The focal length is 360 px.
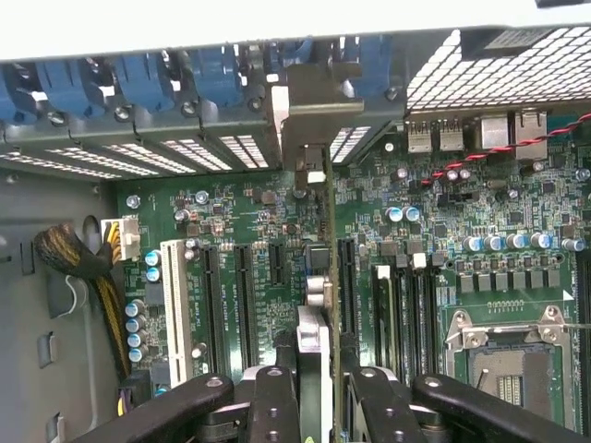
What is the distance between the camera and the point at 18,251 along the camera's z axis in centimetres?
15.0

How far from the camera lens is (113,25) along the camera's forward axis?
69 mm

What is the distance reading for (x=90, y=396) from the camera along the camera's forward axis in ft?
0.631

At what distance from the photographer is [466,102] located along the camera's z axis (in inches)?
6.91

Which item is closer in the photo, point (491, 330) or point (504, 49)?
point (504, 49)

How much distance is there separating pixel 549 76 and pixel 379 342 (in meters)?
0.159

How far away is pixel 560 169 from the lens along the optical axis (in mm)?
218

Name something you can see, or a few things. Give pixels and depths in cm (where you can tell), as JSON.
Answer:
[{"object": "gpu", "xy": [319, 277]}, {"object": "empty CPU socket", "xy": [503, 355], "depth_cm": 21.8}]

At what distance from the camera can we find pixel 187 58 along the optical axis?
0.342 feet

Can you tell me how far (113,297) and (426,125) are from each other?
0.202 meters

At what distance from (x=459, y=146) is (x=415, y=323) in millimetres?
106

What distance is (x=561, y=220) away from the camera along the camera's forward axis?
0.218m

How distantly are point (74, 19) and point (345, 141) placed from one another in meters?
0.100

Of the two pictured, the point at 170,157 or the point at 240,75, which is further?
the point at 170,157

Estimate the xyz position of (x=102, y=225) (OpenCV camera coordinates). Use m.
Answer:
(-0.104, 0.000, 0.197)

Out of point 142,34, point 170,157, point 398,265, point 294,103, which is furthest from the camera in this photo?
point 398,265

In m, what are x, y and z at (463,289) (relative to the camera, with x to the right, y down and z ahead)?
(0.100, 0.038, 0.215)

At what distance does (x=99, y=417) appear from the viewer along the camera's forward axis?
0.652ft
